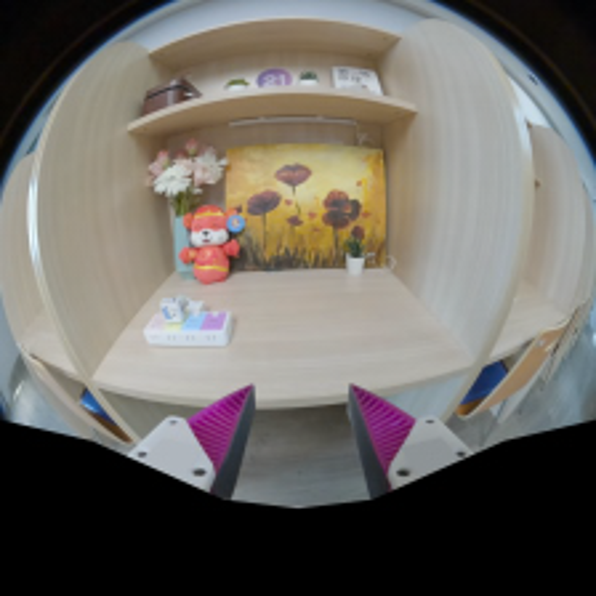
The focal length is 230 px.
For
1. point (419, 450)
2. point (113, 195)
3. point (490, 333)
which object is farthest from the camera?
point (113, 195)

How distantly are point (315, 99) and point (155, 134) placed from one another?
498 mm

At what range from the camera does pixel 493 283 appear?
306 millimetres

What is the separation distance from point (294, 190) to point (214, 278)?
35.8 centimetres

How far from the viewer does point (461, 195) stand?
353 mm

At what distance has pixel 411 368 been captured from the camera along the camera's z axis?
39.5 centimetres

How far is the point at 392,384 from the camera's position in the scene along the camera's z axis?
1.210 ft

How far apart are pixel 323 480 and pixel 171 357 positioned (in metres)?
0.755

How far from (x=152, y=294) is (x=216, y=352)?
0.353 m

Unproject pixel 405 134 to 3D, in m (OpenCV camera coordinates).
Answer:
(0.307, -0.467, 0.487)

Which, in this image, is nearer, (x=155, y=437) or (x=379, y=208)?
(x=155, y=437)

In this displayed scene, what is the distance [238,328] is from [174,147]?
0.652 m

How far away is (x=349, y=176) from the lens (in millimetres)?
646

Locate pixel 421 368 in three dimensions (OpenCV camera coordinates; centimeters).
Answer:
(23.9, 13.8, 39.2)

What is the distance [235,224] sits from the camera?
2.151 feet

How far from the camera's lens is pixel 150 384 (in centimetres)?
34.7

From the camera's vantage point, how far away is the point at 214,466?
0.066 m

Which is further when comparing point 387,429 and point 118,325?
point 118,325

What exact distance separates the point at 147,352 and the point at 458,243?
0.710 metres

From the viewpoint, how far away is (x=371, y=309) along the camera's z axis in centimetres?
58.6

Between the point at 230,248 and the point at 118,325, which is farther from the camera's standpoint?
the point at 230,248

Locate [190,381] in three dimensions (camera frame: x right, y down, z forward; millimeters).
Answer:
(-194, 152, 366)

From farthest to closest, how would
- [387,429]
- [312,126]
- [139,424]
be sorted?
1. [312,126]
2. [139,424]
3. [387,429]
